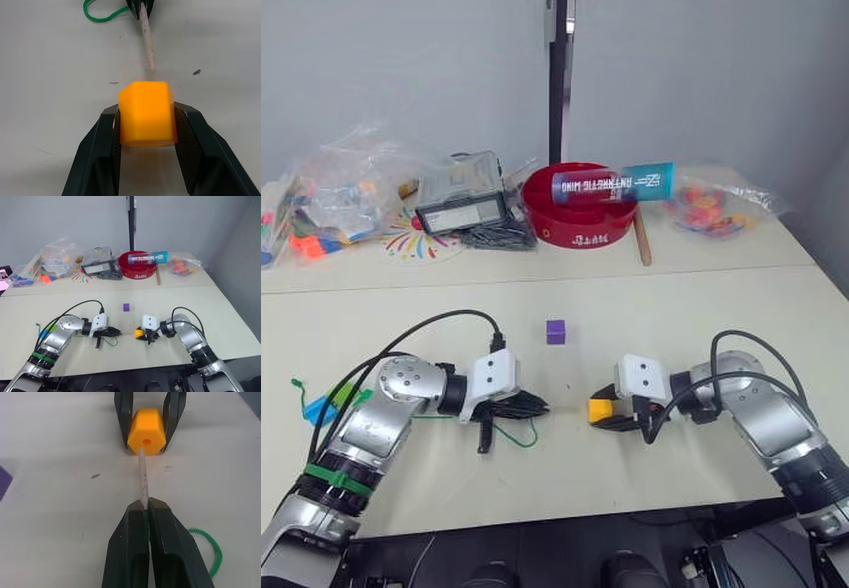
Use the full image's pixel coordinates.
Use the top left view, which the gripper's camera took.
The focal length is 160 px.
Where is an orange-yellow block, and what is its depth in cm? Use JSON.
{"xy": [147, 113], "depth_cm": 7.5}
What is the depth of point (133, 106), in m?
0.08
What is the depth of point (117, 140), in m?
0.07
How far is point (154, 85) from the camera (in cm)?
8.1
